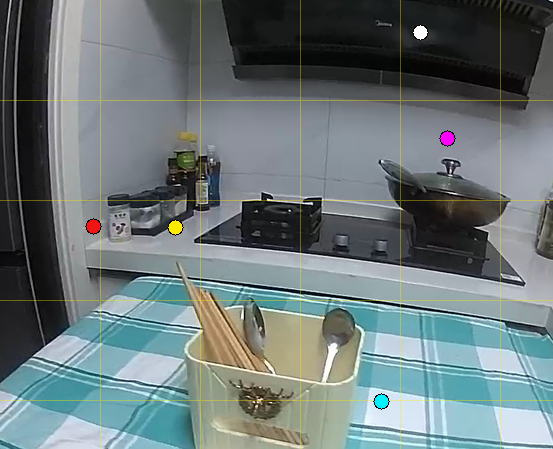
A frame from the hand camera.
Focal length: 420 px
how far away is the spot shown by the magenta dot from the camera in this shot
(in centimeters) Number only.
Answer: 123
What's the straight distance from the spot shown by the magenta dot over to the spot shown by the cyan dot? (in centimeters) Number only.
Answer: 98
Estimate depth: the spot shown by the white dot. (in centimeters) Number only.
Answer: 103
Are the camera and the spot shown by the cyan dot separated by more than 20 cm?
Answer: Yes
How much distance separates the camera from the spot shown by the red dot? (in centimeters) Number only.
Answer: 96
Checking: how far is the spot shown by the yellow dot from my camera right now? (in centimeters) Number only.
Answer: 111
